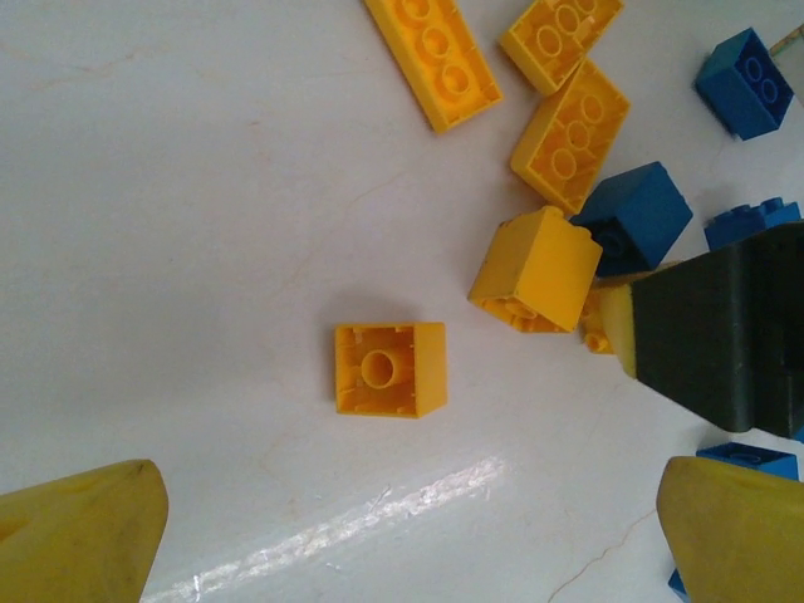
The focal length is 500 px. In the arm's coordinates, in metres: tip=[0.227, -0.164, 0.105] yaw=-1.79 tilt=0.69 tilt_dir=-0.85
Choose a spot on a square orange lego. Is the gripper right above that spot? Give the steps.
Square orange lego: pixel (390, 363)
Spot straight below the gripper: (299, 423)
Gap right in the image ≈ 0.027 m
Gap up in the image ≈ 0.020 m
Image right, in the arm's axes = (cos(yaw), sin(yaw)) = (cos(-1.79), sin(-1.79)) = (-0.217, -0.976)
Image up, in the arm's axes = (-sin(yaw), cos(yaw)) = (0.976, -0.217)
Move = gap right · image right + gap up · image up = 0.027 · (-0.217, -0.976) + 0.020 · (0.976, -0.217) = (0.014, -0.031) m
Goal = tip + move = (0.227, -0.164) + (0.014, -0.031) = (0.241, -0.195) m
Length of the move = √(0.014² + (-0.031)²) = 0.034 m
Lined up (within 0.02 m)? 0.034 ≥ 0.02, so no
